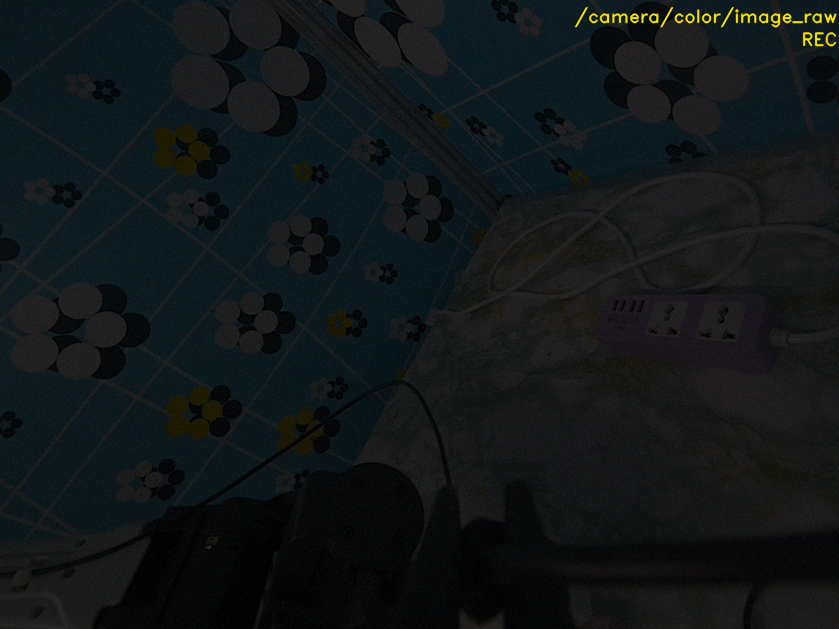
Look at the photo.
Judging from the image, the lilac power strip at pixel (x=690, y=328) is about 150 mm long.
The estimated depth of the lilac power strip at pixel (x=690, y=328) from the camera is 386 mm.
